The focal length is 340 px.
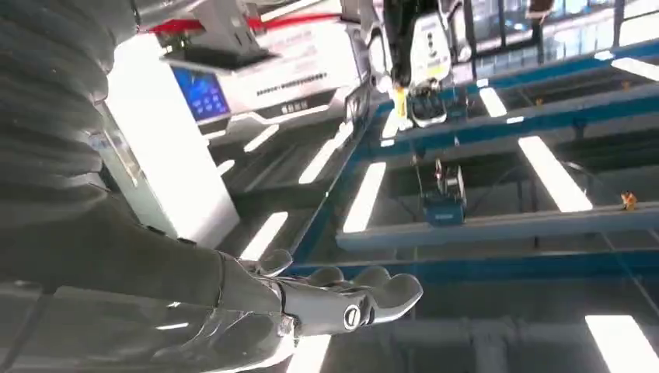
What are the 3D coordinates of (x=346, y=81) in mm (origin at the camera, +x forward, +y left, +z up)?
(7478, -375, 2384)

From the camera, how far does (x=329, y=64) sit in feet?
24.075

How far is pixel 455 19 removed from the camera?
2.068m

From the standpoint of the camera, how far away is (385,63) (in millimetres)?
2024

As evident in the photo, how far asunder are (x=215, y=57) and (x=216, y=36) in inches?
3.29

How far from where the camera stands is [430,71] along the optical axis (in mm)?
2022

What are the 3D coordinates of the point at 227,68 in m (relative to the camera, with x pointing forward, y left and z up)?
(1.222, 0.375, 0.439)

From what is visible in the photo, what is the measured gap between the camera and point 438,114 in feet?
7.310

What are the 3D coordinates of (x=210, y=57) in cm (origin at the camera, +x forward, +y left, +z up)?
(130.5, 46.5, 51.5)

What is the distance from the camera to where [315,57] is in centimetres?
728.2

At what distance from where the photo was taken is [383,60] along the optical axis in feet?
6.615

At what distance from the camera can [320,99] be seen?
7598mm

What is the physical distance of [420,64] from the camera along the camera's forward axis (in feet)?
6.552
